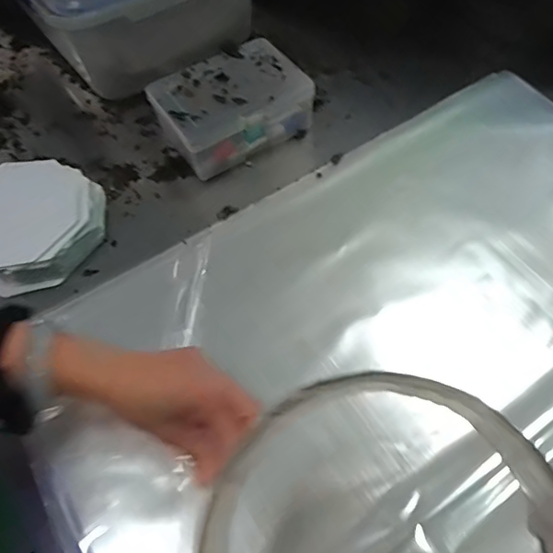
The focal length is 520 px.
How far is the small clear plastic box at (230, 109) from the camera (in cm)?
67.3
